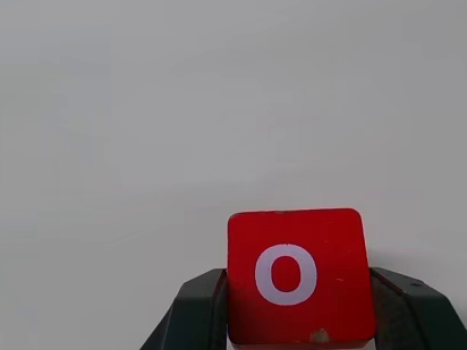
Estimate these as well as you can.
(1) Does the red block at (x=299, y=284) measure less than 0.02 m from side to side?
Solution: no
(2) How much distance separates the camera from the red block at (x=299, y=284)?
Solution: Its depth is about 0.095 m.
